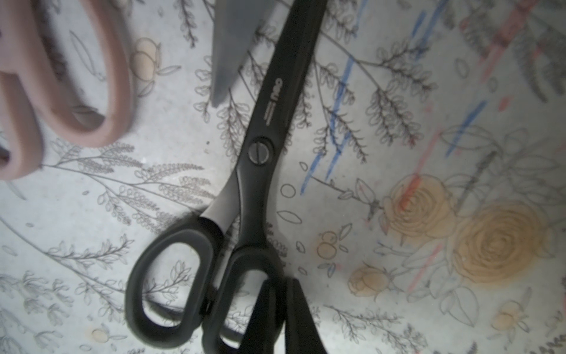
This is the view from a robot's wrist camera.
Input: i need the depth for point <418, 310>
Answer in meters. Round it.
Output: 0.10 m
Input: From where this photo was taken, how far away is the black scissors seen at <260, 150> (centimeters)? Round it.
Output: 8 cm
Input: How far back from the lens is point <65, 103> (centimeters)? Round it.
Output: 7 cm
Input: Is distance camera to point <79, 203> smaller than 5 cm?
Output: no
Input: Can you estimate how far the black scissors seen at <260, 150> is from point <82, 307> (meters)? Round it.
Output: 0.12 m
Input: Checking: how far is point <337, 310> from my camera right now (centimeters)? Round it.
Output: 10 cm
